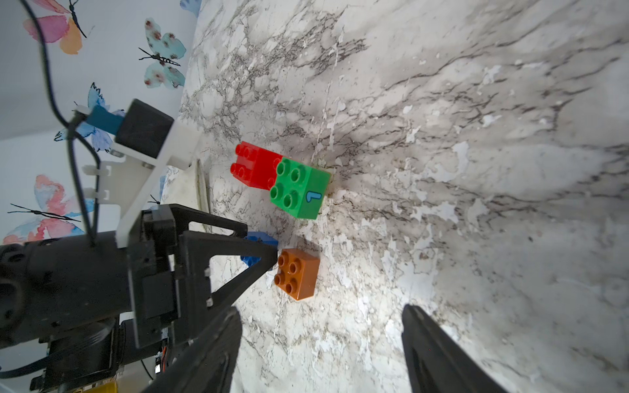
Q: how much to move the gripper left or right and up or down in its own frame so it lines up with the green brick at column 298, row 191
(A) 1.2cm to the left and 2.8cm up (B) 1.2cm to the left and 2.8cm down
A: A
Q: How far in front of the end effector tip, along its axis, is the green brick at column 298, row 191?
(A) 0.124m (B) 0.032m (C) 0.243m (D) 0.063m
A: D
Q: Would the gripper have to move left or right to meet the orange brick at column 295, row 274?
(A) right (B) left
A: B
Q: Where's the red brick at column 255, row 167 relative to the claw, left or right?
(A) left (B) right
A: A
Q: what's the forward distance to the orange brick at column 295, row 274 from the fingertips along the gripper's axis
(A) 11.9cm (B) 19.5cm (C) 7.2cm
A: C
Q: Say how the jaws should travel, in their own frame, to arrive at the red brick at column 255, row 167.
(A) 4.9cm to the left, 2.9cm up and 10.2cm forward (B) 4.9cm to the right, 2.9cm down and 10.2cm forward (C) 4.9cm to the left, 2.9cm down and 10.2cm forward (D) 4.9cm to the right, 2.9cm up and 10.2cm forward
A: A
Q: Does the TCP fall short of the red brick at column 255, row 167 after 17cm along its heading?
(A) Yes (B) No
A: B
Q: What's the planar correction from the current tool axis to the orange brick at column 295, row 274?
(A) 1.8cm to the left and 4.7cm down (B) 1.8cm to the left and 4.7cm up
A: A
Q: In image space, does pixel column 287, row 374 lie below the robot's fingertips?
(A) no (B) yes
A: B
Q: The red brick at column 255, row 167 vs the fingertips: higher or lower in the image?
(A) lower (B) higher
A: B
